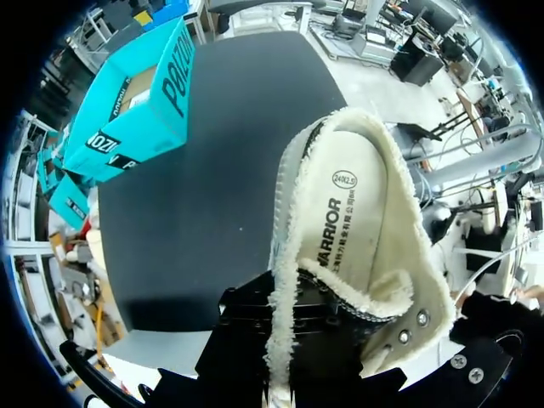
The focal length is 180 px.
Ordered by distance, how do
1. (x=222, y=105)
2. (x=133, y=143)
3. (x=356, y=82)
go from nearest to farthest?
(x=133, y=143) < (x=222, y=105) < (x=356, y=82)

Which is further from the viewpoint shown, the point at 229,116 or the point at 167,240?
the point at 229,116

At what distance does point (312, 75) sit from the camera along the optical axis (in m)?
0.366

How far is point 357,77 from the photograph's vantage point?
1.259 metres

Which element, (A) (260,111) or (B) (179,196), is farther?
(A) (260,111)

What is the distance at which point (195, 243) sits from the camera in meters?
0.300

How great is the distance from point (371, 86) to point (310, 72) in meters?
1.483

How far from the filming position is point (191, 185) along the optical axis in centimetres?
31.1

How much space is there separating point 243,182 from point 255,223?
0.078 meters

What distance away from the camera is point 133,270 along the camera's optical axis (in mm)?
279

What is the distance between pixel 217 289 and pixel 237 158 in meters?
0.246

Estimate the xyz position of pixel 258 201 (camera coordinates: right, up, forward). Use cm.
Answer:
(-3.3, 1.4, 31.7)

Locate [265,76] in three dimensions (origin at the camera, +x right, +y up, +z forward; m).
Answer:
(-0.029, 0.324, 0.353)

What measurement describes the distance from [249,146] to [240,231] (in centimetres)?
16.1

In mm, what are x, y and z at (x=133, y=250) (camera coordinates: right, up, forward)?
(-305, -87, 285)

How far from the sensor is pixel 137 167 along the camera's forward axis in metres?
0.305

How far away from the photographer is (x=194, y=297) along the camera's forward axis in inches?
11.30

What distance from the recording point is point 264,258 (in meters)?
0.306

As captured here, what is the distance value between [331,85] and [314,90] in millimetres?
61

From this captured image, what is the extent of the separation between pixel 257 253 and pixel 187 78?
1.449 feet

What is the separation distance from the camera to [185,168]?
1.028 ft

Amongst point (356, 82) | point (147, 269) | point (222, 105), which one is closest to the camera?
point (147, 269)

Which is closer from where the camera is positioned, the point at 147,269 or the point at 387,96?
the point at 147,269
